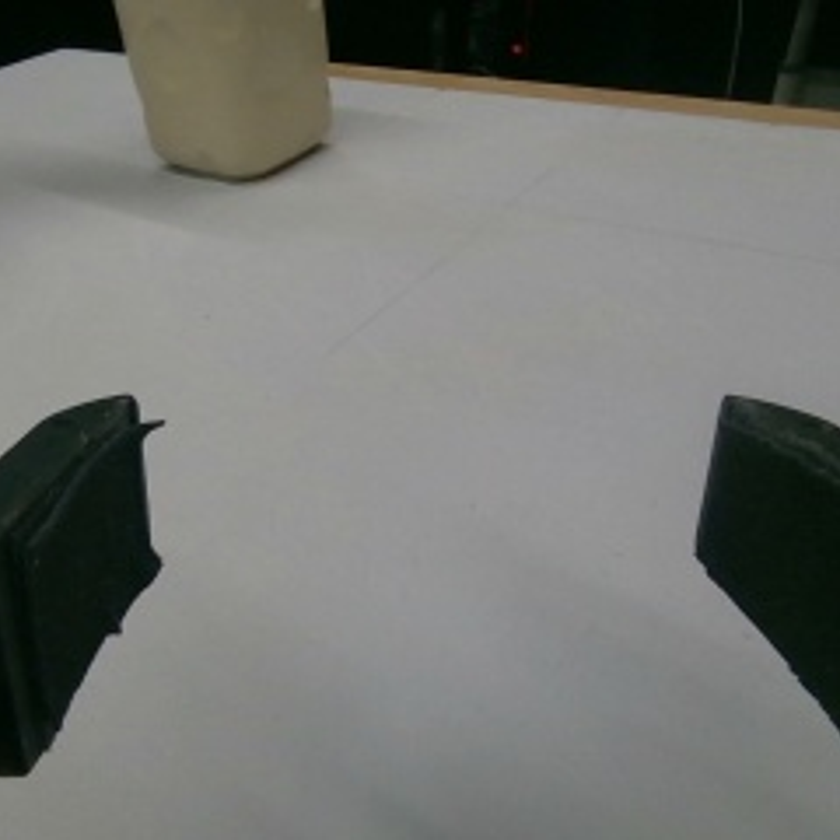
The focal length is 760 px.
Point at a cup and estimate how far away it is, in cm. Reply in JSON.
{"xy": [225, 78], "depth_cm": 35.0}
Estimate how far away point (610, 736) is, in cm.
14.6
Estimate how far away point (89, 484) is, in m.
0.080
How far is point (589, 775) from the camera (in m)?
0.140
